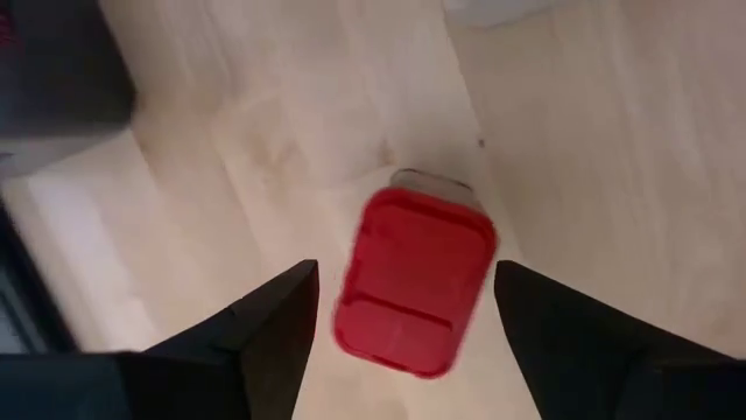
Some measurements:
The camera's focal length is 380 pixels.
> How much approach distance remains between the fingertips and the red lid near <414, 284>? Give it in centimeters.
Something like 1.7 cm.
